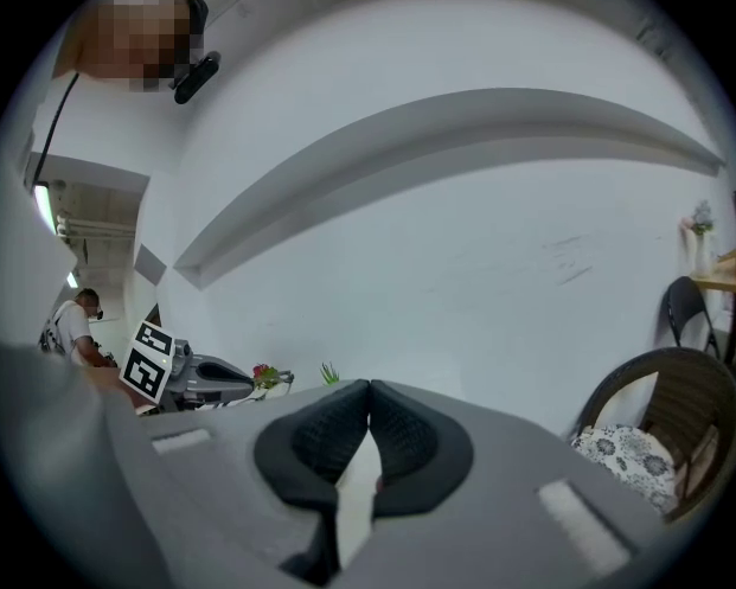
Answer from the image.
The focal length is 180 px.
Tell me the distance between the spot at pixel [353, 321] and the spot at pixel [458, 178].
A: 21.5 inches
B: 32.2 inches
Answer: A
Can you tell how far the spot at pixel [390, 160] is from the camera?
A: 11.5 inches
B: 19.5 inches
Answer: B
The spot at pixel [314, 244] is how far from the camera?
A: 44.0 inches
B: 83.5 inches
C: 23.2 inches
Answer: C
